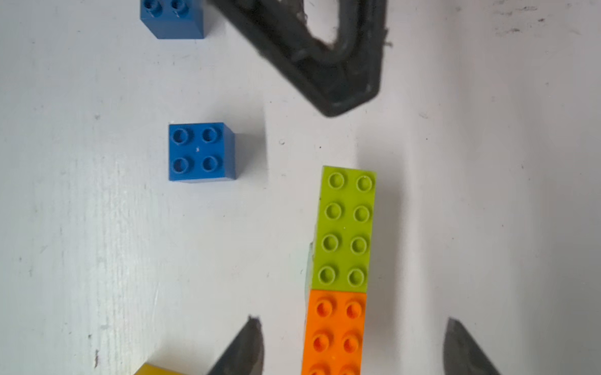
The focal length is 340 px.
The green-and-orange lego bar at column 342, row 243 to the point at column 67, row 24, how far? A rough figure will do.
0.24 meters

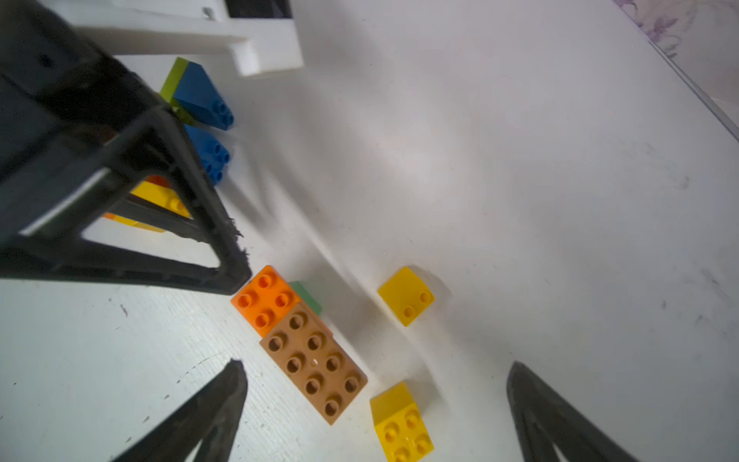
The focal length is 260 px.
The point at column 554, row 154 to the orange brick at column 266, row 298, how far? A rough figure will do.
0.30 meters

